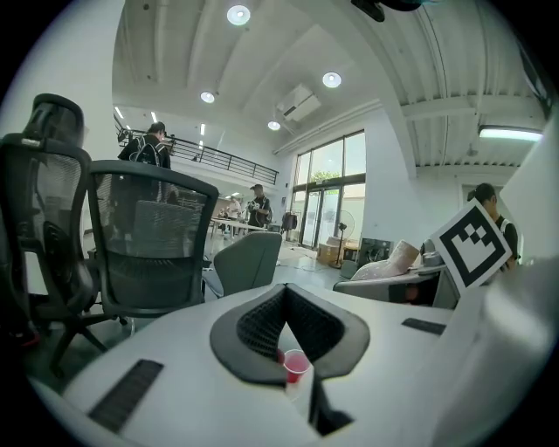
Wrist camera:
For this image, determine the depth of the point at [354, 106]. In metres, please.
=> It's roughly 2.838 metres from the lens.
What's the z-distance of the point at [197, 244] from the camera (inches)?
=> That's 19.3 inches.
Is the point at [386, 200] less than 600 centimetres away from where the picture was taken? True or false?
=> true
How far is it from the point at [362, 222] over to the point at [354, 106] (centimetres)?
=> Just about 341.7 centimetres.
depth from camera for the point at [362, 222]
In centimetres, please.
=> 327.9 centimetres or so.
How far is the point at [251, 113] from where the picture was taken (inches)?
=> Around 158.0 inches.
